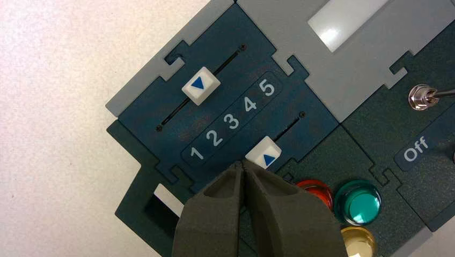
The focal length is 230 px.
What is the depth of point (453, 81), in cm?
15.0
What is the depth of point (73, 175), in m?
0.23
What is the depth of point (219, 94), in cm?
14.3
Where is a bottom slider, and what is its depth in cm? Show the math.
Pixel: (263, 152)
Edges: (255, 145), (272, 163)
Span in the image = √((272 - 255)² + (163 - 145)²) = 25 px
Actual span ≈ 1.5 cm
Distance from the camera = focal length · actual span / span in the image = 230 · 1.5 / 25 = 13.8 cm
